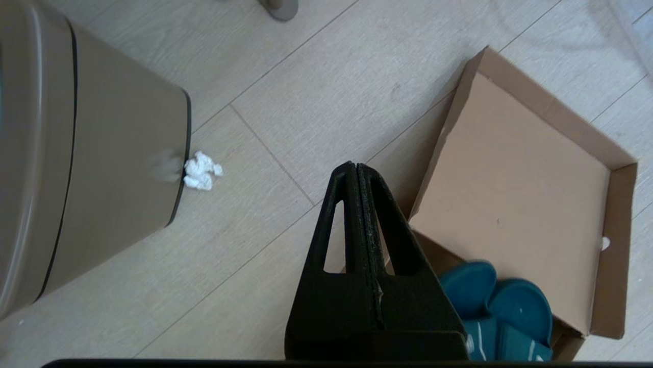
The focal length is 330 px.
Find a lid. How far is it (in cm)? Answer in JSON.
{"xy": [516, 204], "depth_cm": 49.7}
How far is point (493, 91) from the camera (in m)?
0.53
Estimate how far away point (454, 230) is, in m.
0.45
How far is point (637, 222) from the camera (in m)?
0.61
